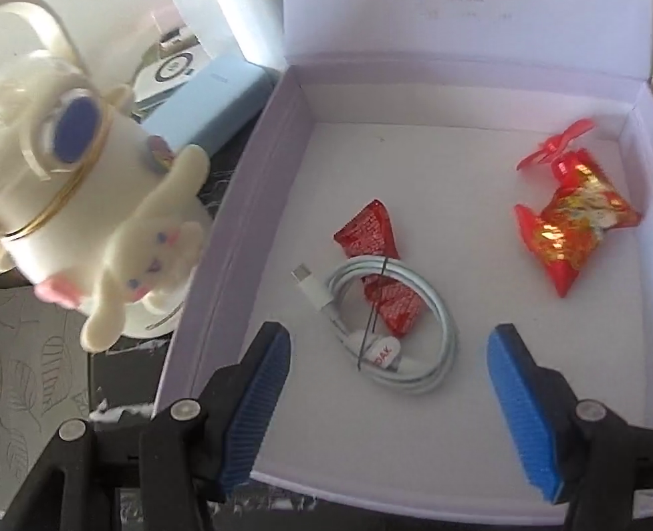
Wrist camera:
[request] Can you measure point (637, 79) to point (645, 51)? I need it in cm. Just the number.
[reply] 1.7
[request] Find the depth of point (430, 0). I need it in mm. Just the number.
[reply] 179
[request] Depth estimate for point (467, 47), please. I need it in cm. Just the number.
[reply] 18.8
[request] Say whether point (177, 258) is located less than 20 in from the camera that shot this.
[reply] Yes
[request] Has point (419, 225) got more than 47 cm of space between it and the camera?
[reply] No
